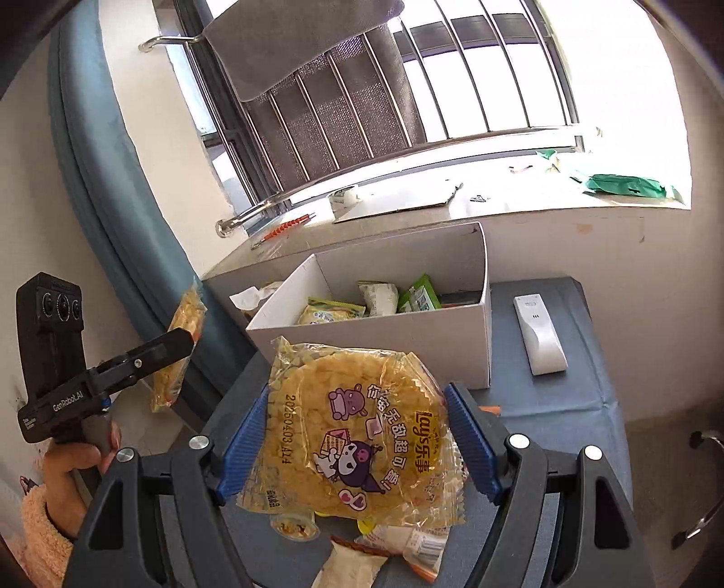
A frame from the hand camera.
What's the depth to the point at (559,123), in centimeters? About 50.0cm
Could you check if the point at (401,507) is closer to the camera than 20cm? Yes
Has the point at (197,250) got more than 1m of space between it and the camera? No
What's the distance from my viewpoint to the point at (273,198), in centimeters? About 97.9cm
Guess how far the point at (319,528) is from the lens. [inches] About 8.4in
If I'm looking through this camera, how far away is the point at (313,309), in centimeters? About 42.3cm
